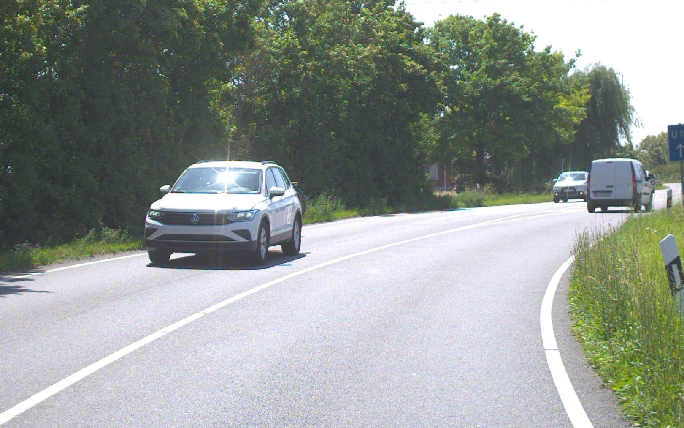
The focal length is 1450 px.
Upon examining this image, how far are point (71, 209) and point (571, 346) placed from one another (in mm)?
17291

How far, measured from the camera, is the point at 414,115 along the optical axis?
189 ft

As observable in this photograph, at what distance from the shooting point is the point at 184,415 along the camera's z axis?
30.3 ft

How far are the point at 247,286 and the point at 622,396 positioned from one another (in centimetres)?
915

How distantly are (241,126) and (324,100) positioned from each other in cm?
779

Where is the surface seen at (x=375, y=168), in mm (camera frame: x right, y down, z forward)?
(1206, -1630, 52461)

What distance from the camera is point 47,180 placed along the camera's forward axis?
2670 cm

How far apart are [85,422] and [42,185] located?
1850 cm

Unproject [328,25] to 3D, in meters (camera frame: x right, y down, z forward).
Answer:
(-0.43, -6.06, 46.69)

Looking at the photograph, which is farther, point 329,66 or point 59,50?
point 329,66

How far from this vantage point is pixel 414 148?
58.1 m

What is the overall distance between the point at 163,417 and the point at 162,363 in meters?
2.44

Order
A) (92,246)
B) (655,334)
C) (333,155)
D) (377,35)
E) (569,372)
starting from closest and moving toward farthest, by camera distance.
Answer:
(655,334)
(569,372)
(92,246)
(333,155)
(377,35)

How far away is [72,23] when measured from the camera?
91.3 feet

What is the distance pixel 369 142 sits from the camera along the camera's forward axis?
51.8m

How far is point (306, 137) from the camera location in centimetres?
4715

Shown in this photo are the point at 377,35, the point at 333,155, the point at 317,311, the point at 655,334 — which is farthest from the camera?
the point at 377,35

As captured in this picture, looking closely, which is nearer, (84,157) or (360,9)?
(84,157)

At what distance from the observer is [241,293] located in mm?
17942

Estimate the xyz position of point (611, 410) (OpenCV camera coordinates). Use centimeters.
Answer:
(178, 129, 959)

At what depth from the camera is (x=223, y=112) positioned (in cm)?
3697

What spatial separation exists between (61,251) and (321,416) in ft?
47.3
